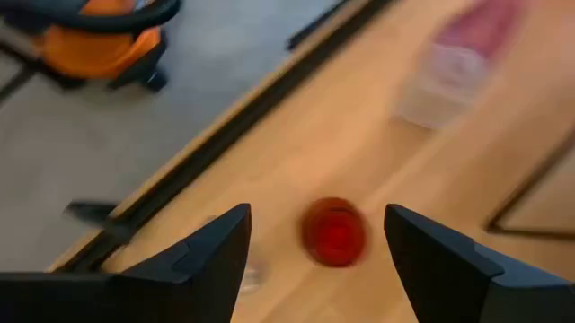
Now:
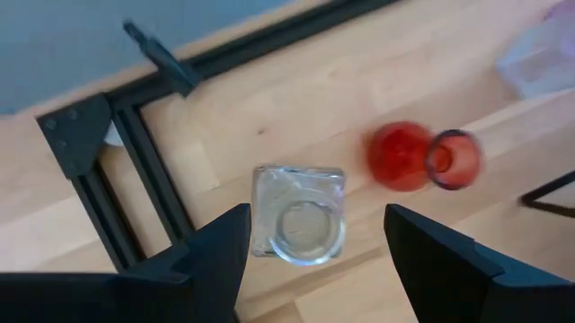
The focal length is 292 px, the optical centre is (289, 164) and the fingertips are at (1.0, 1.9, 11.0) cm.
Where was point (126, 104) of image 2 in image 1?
[83, 267]
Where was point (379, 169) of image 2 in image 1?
[316, 251]
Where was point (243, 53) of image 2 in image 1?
[176, 183]
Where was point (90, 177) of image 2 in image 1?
out of view
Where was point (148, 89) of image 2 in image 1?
[99, 247]
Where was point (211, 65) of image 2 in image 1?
[144, 209]
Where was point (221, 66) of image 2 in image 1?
[153, 207]
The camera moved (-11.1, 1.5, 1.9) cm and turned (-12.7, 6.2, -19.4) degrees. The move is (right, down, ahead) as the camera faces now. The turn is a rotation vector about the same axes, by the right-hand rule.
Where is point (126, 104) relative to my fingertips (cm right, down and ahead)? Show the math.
Match in image 1: (83, 267)
Lens distortion: small
Without the rotation = (83, 267) rotated by (12.7, -6.2, 19.4) degrees = (25, 123)
Disparity in x = 25 - 126 = -101 px
Pixels from centre = 25 - 289 = -264 px
Depth = (focal length * move right - pixels from centre * move ahead) / disparity = (292 * (-11.1) - (-264) * 1.9) / (-101) = (-3241.2 - (-501.6)) / (-101) = -2739.6 / (-101) = 27.1 cm
Right of the camera ~ -15.4 cm
Down from the camera ~ -5.7 cm
Offset = (right, down, depth) - fingertips = (-15.4, -5.7, 27.1) - (1.0, 1.9, 11.0) = (-16.4, -7.6, 16.1) cm
Between the fingers? no
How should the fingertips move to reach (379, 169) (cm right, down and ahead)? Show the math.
Match in image 1: (316, 251)
Lens distortion: small
Without the rotation = (316, 251) rotated by (12.7, -6.2, 19.4) degrees = (266, 184)
Disparity in x = 266 - 379 = -113 px
Pixels from centre = 266 - 289 = -23 px
Depth = (focal length * move right - pixels from centre * move ahead) / disparity = (292 * (-11.1) - (-23) * 1.9) / (-113) = (-3241.2 - (-43.7)) / (-113) = -3197.5 / (-113) = 28.3 cm
Right of the camera = (x - centre x) * depth / focal length = (379 - 289) * 28.3 / 292 = 8.7 cm
Down from the camera = (y - centre y) * depth / focal length = (169 - 164) * 28.3 / 292 = 0.5 cm
Offset = (right, down, depth) - fingertips = (8.7, 0.5, 28.3) - (1.0, 1.9, 11.0) = (7.7, -1.4, 17.3) cm
Between the fingers? no
